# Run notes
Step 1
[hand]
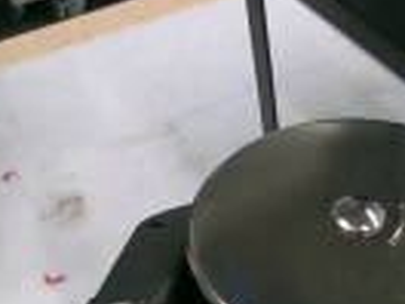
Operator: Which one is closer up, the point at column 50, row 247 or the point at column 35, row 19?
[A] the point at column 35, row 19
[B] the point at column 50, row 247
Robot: B
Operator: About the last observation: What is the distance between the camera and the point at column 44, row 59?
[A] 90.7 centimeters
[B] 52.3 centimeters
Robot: B
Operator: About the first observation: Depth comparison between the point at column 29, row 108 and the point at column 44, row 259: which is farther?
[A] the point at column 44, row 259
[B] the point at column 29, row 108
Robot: B
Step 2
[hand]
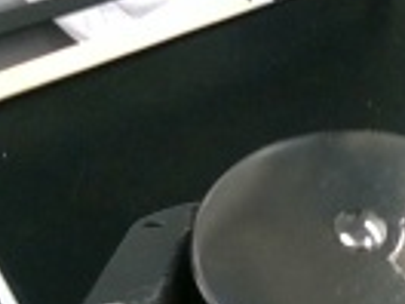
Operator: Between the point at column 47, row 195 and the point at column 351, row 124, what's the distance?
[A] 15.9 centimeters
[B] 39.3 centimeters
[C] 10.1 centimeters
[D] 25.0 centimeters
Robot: C
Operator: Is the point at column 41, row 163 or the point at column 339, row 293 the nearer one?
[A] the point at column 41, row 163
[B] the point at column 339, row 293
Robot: B
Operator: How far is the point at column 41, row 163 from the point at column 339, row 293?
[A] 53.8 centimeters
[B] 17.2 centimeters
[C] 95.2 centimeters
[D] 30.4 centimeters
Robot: B
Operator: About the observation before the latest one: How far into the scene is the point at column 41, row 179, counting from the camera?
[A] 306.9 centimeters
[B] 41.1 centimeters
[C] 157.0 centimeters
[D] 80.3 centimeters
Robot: B
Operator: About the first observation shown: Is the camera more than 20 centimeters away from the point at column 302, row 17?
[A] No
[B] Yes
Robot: B
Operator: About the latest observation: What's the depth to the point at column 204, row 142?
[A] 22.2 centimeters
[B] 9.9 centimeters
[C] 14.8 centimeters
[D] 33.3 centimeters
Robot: A
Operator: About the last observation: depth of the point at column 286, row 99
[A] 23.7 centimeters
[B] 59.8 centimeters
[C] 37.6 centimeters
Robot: A
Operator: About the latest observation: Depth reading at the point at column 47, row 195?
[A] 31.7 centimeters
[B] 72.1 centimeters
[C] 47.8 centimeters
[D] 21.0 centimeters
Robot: D
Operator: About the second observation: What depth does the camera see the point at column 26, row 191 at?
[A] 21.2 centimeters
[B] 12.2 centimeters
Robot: A
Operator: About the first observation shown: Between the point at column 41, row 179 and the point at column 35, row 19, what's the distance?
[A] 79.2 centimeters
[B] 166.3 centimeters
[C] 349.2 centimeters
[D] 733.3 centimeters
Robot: B
